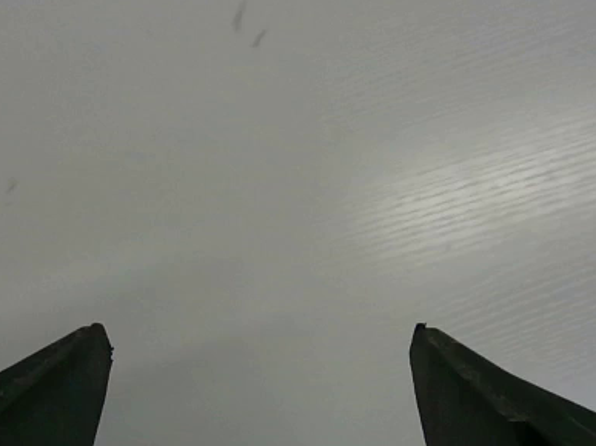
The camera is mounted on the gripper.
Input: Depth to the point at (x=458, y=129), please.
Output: 34.4 centimeters.
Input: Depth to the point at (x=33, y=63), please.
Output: 34.7 centimeters.
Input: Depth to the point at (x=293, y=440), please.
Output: 33.5 centimeters.
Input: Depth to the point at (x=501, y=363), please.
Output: 33.6 centimeters.
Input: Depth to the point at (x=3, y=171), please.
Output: 34.3 centimeters.
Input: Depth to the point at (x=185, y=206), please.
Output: 34.2 centimeters.
